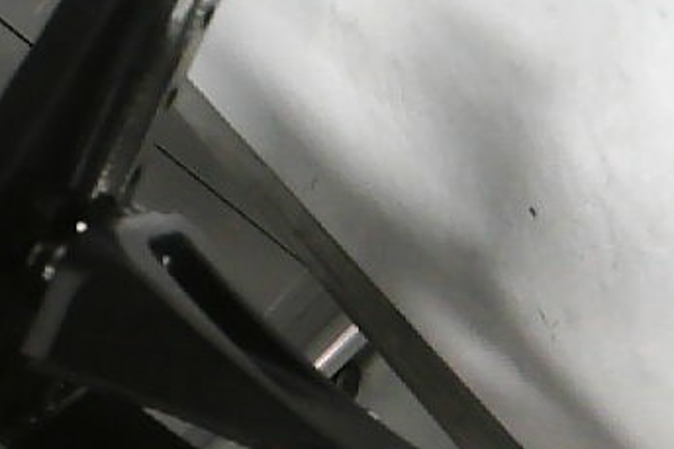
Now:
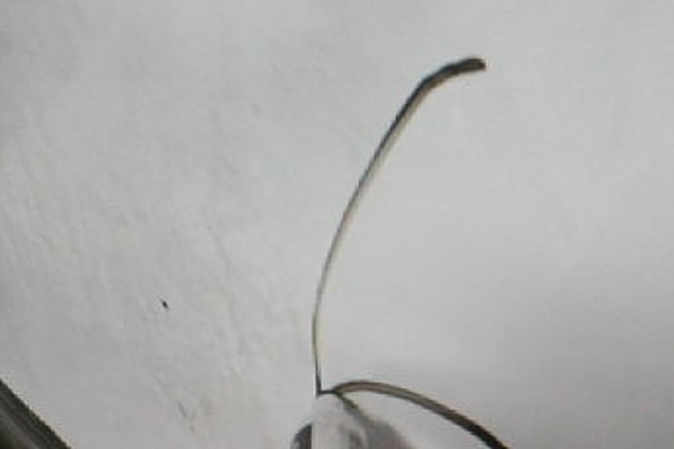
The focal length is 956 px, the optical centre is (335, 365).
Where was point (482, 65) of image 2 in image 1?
out of view
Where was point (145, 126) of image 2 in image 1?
[527, 26]
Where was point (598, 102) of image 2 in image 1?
out of view
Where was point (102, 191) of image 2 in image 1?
[474, 91]
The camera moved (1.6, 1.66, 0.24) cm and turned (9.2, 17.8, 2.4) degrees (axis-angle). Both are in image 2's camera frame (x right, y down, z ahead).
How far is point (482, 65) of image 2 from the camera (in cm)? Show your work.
In image 1: out of view, so can't triangulate
Estimated depth ≈ 16.2 cm
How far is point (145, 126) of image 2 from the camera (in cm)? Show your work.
In image 1: (527, 26)
Lens distortion: small
With the camera's turn undone = (527, 26) rotated by (-9.2, -17.8, -2.4) degrees = (214, 193)
Disparity in x = 214 - 145 = 69 px
Pixels from centre = 214 - 335 = -121 px
Depth = (focal length · move right - pixels from centre · move ahead) / disparity = (956 · 1.6 - (-121) · 0.24) / 69 = (1529.6 - (-29.04)) / 69 = 1558.64 / 69 = 22.6 cm
